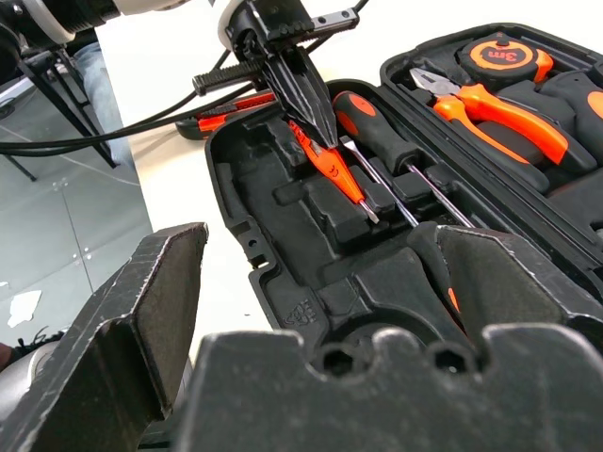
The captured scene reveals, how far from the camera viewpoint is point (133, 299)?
0.198 ft

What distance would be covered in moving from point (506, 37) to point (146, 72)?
1.225 feet

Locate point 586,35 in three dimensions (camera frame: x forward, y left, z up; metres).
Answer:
(0.337, -0.259, 0.171)

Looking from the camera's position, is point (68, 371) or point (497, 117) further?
point (497, 117)

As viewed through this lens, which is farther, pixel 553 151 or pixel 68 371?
pixel 553 151

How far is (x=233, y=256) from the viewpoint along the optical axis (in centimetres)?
24.0

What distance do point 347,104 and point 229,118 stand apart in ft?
0.327

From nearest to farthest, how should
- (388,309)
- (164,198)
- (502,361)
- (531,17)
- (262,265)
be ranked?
(502,361)
(388,309)
(262,265)
(164,198)
(531,17)

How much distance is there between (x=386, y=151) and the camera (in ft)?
0.813

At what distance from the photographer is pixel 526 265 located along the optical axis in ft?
0.222

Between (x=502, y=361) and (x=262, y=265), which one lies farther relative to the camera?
(x=262, y=265)

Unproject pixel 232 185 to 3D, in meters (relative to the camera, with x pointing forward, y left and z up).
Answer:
(0.249, 0.044, 0.027)

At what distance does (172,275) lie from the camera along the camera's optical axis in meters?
0.074

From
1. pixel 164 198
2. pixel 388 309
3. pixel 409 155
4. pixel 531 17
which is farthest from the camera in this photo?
pixel 531 17

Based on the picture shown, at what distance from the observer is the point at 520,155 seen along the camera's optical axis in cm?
23.6

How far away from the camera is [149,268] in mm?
67

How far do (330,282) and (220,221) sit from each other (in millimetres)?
94

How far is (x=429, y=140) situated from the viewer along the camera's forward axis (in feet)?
0.799

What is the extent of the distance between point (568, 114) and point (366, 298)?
0.607ft

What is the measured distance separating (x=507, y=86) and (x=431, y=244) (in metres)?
0.163

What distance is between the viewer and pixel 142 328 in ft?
0.198

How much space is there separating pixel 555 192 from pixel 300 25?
0.187 metres

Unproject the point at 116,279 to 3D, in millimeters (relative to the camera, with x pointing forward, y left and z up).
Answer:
(66, 32, -10)
